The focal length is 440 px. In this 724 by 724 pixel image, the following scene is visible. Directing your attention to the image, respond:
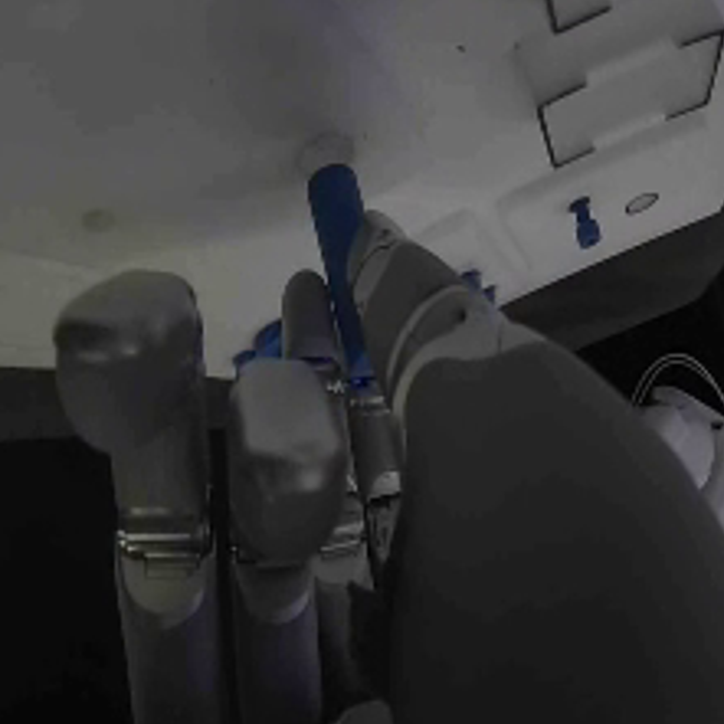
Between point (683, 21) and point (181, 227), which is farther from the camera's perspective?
point (181, 227)

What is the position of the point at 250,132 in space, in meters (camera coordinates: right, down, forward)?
(-0.032, -0.051, 0.118)

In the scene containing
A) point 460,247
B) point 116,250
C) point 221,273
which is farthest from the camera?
point 460,247

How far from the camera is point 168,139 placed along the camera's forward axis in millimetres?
109

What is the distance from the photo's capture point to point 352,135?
0.432 feet

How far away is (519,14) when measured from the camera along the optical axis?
11.3cm

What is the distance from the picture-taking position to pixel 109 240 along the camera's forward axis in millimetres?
135

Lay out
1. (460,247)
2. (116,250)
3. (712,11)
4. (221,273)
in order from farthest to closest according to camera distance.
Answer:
(460,247)
(221,273)
(116,250)
(712,11)

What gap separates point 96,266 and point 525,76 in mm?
156

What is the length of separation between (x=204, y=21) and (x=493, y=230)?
0.179 meters

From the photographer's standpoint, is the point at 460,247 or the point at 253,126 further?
the point at 460,247

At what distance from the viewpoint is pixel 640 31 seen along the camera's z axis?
0.101 meters

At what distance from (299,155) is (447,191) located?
80 mm

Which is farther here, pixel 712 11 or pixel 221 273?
pixel 221 273

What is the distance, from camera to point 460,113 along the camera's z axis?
14.8 cm

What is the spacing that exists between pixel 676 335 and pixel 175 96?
145.7 cm

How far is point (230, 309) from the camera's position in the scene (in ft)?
0.724

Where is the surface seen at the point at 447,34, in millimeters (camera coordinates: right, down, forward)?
(21, -78, 116)

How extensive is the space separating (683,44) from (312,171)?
0.123 m

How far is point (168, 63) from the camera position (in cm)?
9.0

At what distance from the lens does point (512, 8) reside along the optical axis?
11.0cm

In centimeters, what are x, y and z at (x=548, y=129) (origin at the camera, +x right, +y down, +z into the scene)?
(6.0, -6.5, 13.3)

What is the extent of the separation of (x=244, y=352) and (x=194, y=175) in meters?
0.165
